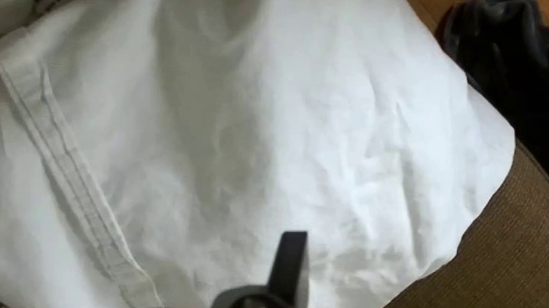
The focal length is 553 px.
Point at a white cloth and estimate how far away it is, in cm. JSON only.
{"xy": [226, 106], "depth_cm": 22.5}
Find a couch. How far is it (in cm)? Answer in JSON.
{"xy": [514, 279], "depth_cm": 48.1}
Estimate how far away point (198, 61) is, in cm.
22.2
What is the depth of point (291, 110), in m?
0.24
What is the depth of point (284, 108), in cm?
23.3
